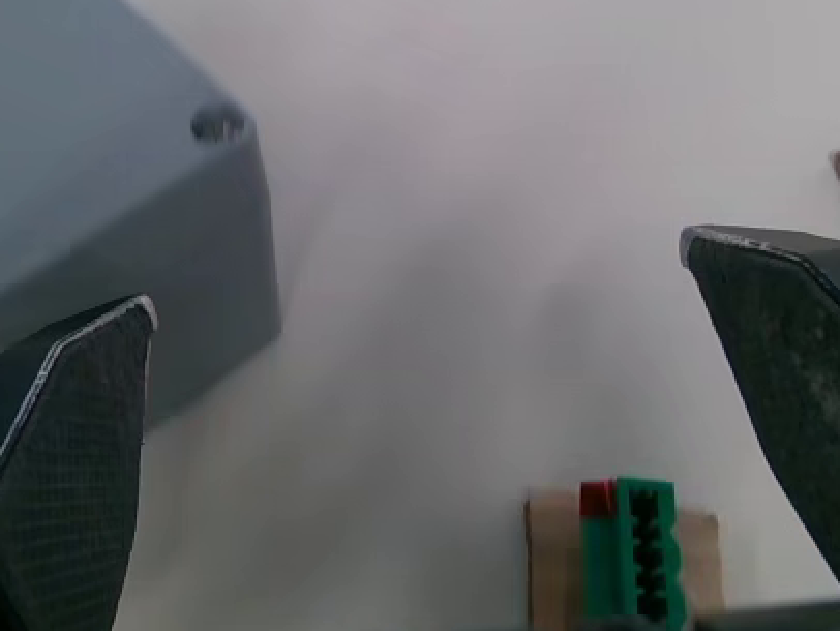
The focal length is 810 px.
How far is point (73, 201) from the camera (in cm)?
9.7
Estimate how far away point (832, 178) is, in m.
0.181
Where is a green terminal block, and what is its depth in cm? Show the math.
Pixel: (627, 514)
Edge pixels: (584, 559), (679, 553)
Span in the image = √((679 - 584)² + (559 - 553)²) = 95 px
True span ≈ 1.4 cm
Distance from the camera = focal length × true span / span in the image = 810 × 1.4 / 95 = 11.9 cm
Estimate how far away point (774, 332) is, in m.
0.083
